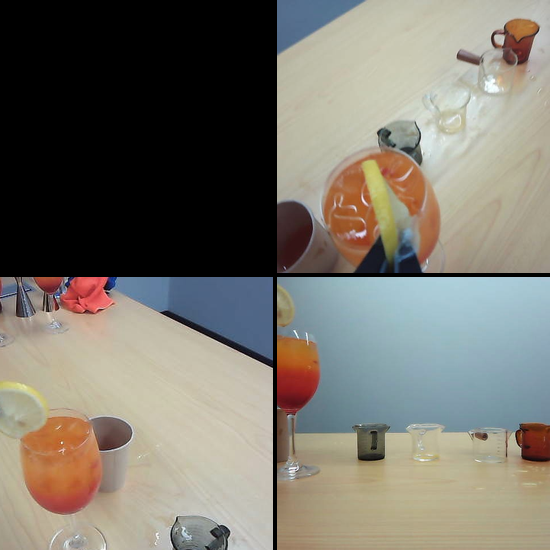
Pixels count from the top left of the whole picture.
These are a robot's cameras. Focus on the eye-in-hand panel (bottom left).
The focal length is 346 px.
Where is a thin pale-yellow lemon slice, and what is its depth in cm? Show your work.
Position in the image: (16, 407)
Opposite edges: (2, 381), (28, 432)
Apparent span = √((28 - 2)² + (432 - 381)²) = 57 px
True span ≈ 4.5 cm
Distance = focal length × true span / apparent span = 346 × 4.5 / 57 = 27.3 cm
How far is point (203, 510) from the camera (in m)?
0.473
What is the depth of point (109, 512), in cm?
47.9
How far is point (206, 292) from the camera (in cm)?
219.2
